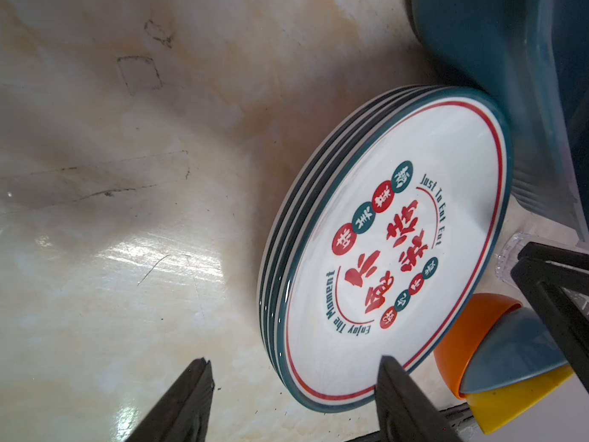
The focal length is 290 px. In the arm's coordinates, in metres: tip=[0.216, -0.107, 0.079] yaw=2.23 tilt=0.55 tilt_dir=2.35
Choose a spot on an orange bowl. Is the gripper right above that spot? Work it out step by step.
Orange bowl: at (486, 307)
Going straight down, the gripper lands at: (214, 267)
Offset right in the picture ~ 0.248 m
Offset up in the picture ~ -0.105 m
Picture right, in the arm's axes = (cos(yaw), sin(yaw)) = (cos(2.23), sin(2.23)) = (-0.612, 0.790)
Picture up, in the arm's axes = (-sin(yaw), cos(yaw)) = (-0.790, -0.612)
Move = offset right * picture right + offset up * picture up = 0.248 * (-0.612, 0.790) + (-0.105) * (-0.790, -0.612) = (-0.069, 0.260) m
New position = tip + move = (0.216, -0.107) + (-0.069, 0.260) = (0.147, 0.153) m
Distance to move = sqrt((-0.069)**2 + 0.260**2) = 0.269 m
Lined up (within 0.02 m)? 0.269 >= 0.02, so no
